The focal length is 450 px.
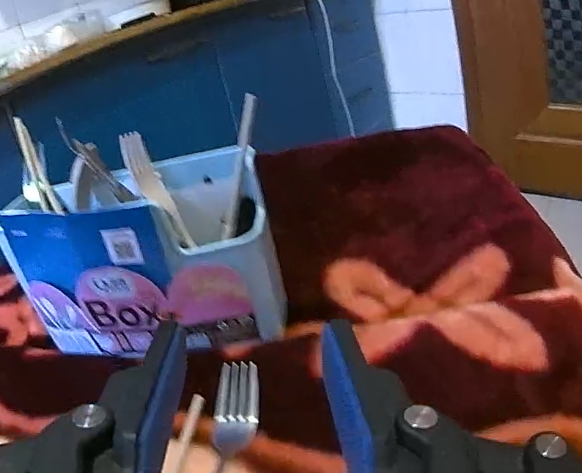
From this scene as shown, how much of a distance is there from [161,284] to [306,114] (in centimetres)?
102.5

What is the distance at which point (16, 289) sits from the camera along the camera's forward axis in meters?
0.409

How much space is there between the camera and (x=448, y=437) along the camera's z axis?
2.96 inches

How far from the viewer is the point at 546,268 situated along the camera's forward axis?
0.973ft

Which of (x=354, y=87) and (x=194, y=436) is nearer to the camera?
(x=194, y=436)

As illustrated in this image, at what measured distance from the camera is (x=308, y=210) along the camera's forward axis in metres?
0.426

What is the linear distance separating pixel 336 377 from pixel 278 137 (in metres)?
1.073

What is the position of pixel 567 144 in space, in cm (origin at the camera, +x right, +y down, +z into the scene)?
(89.6, -28.3, 122.8)

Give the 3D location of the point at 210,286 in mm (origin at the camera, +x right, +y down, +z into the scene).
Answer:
(-49, 30, 268)

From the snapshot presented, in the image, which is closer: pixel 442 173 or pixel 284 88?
pixel 442 173

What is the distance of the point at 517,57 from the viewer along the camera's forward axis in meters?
1.195

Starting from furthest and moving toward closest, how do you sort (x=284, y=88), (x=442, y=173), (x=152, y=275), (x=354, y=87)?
(x=354, y=87) → (x=284, y=88) → (x=442, y=173) → (x=152, y=275)

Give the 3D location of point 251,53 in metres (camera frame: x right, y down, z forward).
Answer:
(-0.090, -0.435, 1.005)

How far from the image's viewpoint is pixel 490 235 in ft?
1.069

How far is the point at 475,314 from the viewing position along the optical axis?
0.261 metres

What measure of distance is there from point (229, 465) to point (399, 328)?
12.9 cm

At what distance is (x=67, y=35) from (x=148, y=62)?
0.316 m

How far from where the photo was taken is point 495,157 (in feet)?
4.668

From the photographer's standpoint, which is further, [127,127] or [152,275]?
[127,127]

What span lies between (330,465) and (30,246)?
0.224 metres

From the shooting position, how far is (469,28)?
123.6cm

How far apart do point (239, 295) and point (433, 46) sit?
54.61 inches

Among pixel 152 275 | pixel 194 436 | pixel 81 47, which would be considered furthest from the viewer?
pixel 81 47
